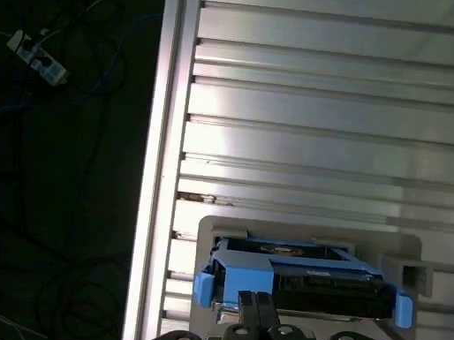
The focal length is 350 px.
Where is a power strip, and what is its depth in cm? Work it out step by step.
Location: (40, 60)
Edges: (12, 36), (64, 82)
Size in the image = √((64 − 12)² + (82 − 36)²) = 69 px
Physical size ≈ 23.8 cm
Distance = focal length × physical size ÷ size in the image = 350 × 23.8 ÷ 69 = 120.7 cm
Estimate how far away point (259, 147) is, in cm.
35.3
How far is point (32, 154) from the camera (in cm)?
120.2
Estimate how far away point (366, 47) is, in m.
0.355
